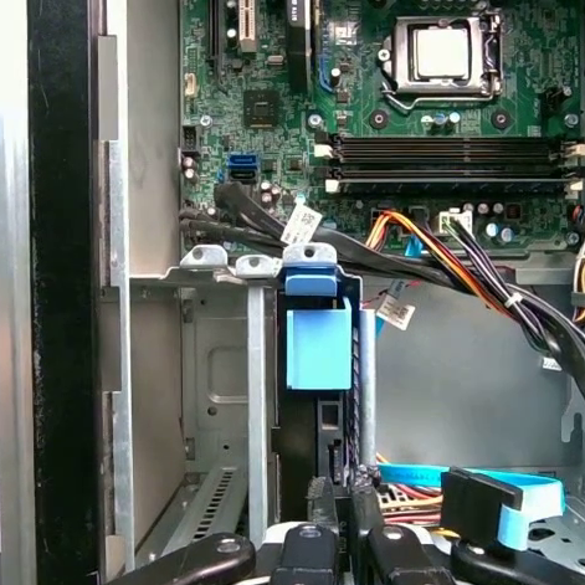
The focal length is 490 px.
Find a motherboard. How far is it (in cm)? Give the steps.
Position in the image: (434, 111)
Edges: (183, 128), (580, 128)
Span in the image = 580 - 183 = 397 px
Physical span ~ 24.2 cm
Distance = focal length * physical span / span in the image = 490 * 24.2 / 397 = 29.9 cm
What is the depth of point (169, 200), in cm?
27.5
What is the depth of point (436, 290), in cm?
31.8
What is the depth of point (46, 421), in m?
0.141
